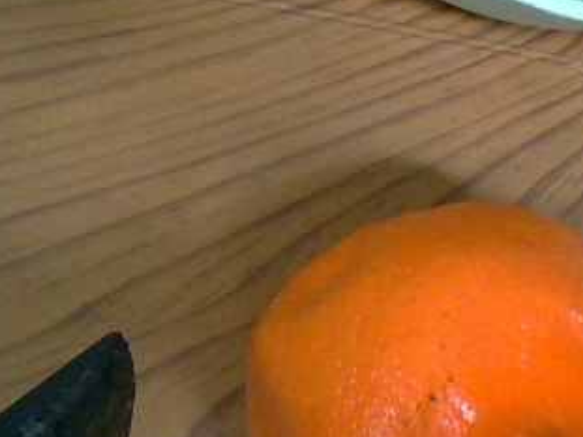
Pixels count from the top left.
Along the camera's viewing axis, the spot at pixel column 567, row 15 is 115 mm out.
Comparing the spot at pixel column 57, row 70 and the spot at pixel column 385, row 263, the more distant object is the spot at pixel column 57, row 70.
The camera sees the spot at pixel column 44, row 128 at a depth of 141 mm.
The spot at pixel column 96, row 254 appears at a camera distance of 142 mm.
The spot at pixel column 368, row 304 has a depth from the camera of 105 mm.
